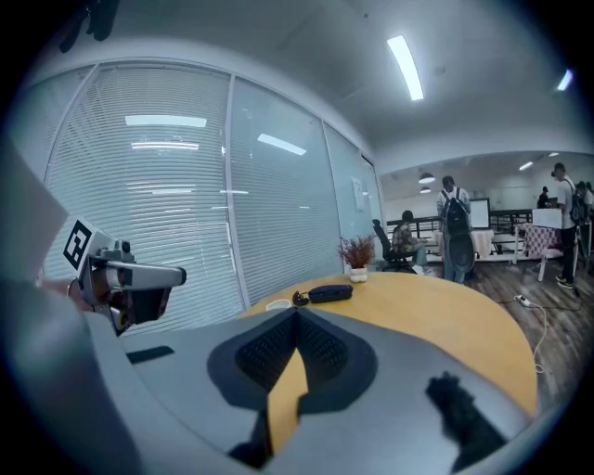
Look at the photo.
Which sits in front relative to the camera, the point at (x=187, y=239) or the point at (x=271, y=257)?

The nearer one is the point at (x=187, y=239).

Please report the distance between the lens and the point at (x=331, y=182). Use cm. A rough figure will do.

Somewhere near 141 cm.

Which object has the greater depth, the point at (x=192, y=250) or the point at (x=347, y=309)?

The point at (x=192, y=250), I'd say.

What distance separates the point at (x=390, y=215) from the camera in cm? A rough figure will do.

Somewhere near 369 cm.

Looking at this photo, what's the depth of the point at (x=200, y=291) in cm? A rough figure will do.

Around 60 cm.

